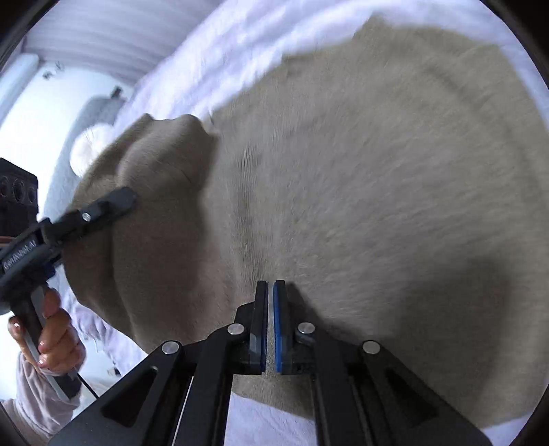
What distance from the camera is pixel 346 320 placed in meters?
0.099

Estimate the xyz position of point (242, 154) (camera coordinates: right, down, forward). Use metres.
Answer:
(-0.021, -0.063, 0.158)

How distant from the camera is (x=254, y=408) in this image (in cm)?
12.1

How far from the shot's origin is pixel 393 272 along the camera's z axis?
0.089 metres

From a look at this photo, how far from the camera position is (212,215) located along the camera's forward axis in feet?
0.505

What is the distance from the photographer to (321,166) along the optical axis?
12.1 cm

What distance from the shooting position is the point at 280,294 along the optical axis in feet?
0.342

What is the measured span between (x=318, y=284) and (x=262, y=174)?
8.4 cm

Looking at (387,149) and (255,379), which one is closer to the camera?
(387,149)

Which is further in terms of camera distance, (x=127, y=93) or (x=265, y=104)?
(x=127, y=93)

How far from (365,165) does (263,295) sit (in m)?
0.088

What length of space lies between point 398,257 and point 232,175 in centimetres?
12.8

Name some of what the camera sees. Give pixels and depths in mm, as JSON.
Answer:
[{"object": "taupe knitted woollen garment", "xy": [360, 172], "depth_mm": 105}]

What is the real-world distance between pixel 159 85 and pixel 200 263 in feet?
3.223

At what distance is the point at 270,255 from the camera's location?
13.1 cm

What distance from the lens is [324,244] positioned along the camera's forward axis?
114mm

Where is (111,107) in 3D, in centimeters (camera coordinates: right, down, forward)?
(-109.4, -88.0, 94.4)

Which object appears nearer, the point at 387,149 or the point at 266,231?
the point at 387,149
